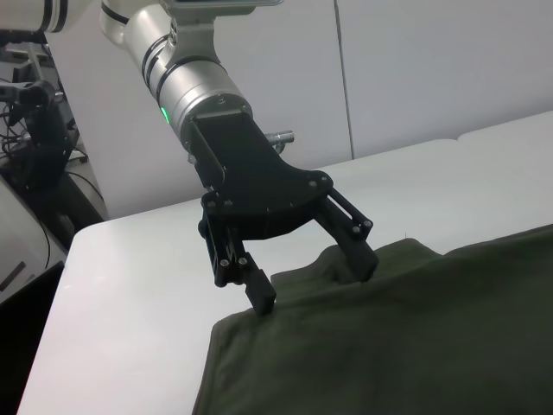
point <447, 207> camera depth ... 63 cm
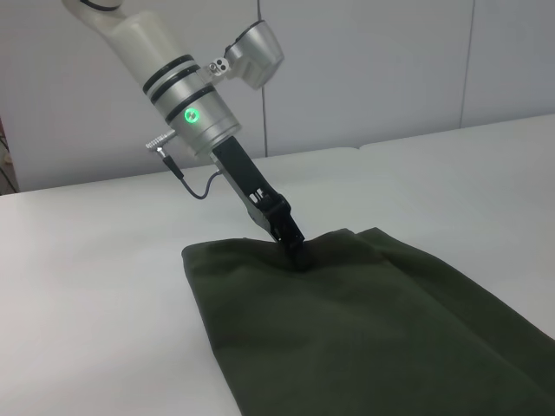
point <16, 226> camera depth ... 67 cm
